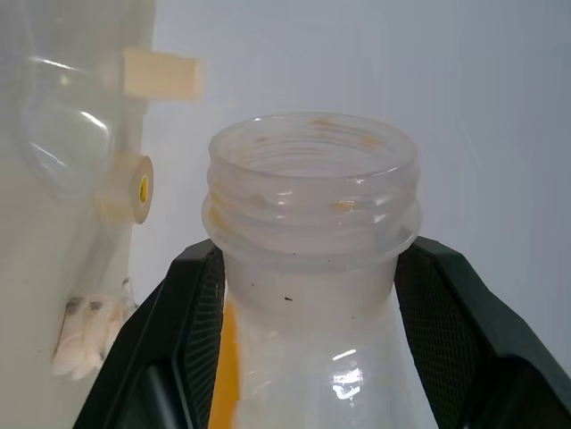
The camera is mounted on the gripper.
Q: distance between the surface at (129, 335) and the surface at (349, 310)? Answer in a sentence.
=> I'd say 0.054m.
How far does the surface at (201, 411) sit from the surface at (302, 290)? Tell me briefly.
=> Roughly 0.033m in a straight line.
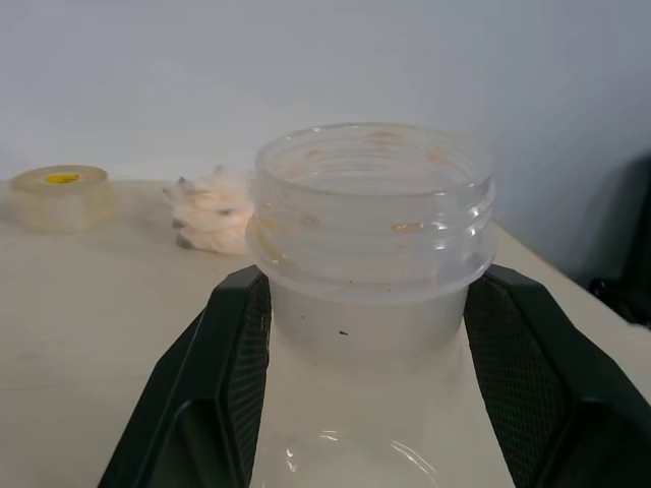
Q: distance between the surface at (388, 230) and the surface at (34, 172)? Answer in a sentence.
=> I'd say 0.554m.
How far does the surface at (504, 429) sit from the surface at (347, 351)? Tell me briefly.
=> Roughly 0.032m in a straight line.
